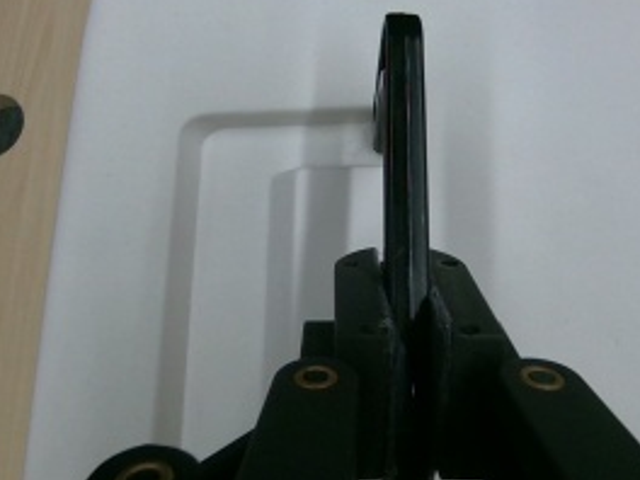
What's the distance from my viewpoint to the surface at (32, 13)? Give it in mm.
402
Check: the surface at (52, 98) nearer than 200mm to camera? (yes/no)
no
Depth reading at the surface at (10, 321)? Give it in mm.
348
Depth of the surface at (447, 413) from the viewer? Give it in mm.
77
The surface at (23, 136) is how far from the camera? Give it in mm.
379
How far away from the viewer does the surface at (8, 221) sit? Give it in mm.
365
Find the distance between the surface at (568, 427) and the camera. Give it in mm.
59
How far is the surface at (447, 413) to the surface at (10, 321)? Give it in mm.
348
